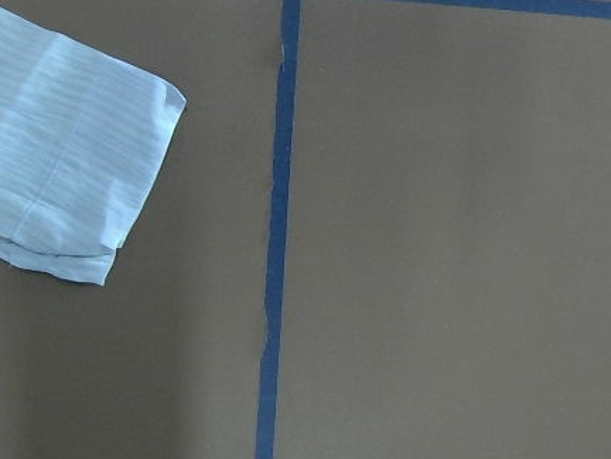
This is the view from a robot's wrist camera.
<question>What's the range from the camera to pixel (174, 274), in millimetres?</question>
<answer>around 367 mm</answer>
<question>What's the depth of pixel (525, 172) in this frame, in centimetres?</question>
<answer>around 36.3 cm</answer>
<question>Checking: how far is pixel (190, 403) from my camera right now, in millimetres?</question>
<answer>around 367 mm</answer>
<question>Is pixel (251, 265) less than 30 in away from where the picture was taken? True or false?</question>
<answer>true</answer>
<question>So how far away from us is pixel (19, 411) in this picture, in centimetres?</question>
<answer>around 36.9 cm</answer>
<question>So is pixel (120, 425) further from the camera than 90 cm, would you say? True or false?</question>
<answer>false</answer>
